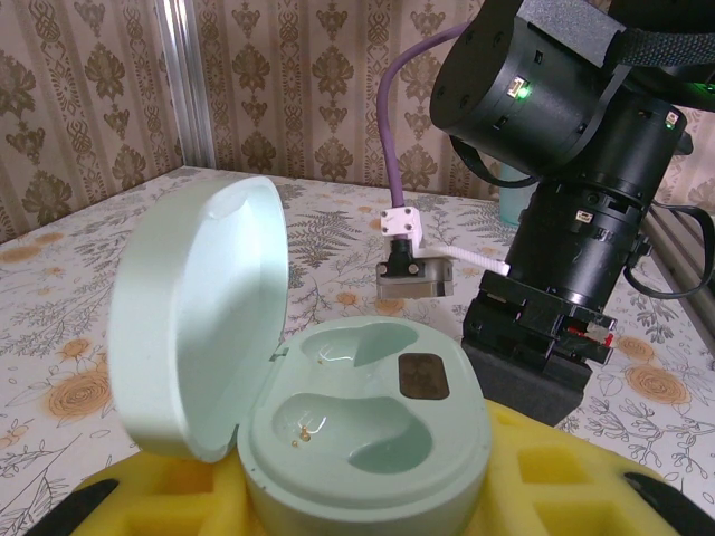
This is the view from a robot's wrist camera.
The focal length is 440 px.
| the mint-green charging case @ (369, 424)/the surface at (5, 235) closer to camera | mint-green charging case @ (369, 424) |
| viewer distance to the surface at (351, 345) (centimeters) | 9.6 |
| camera range to the surface at (161, 140) (centimeters) | 72.2 |
| measured depth of the surface at (235, 200) (centimeters) | 7.5 |
| range to the surface at (566, 176) (centimeters) | 21.6 |
